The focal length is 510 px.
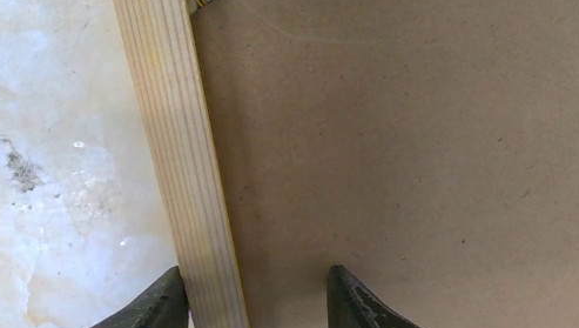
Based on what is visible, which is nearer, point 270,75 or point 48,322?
point 270,75

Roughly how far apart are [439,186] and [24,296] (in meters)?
0.127

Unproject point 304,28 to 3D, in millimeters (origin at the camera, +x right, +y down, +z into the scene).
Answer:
(4, -33, 127)

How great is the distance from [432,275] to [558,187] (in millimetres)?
45

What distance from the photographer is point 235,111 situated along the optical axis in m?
0.131

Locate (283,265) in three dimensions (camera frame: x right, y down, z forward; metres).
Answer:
(-0.002, 0.030, 0.148)

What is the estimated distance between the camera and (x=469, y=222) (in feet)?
0.495

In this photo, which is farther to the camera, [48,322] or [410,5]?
[48,322]

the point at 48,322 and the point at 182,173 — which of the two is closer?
the point at 182,173

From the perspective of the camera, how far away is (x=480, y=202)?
5.87 inches

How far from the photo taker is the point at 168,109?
0.122 metres

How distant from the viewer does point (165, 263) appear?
0.492 feet

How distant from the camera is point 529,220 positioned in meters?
0.153

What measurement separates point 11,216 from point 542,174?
15.2cm

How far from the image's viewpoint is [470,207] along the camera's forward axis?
0.490 feet

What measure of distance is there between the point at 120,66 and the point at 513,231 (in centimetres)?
12.2

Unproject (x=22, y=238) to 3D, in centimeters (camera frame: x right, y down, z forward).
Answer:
(-7.6, 2.1, 14.1)

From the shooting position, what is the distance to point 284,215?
0.142 metres

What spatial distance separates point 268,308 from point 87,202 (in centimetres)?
6.1

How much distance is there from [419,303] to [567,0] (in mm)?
93

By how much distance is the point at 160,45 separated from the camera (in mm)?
118
